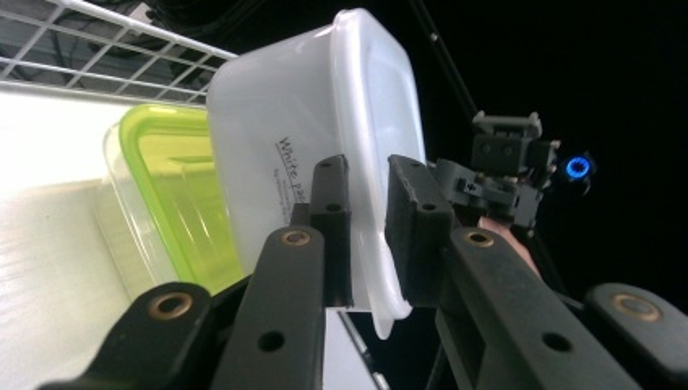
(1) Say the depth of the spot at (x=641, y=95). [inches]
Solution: 38.3 inches
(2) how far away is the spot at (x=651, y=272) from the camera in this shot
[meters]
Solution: 1.087 meters
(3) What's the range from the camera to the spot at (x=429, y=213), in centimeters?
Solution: 7.9 centimeters
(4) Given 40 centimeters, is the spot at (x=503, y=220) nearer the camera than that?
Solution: yes
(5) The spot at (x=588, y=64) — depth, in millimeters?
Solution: 994 millimeters
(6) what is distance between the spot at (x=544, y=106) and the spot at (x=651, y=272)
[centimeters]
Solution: 61.9 centimeters
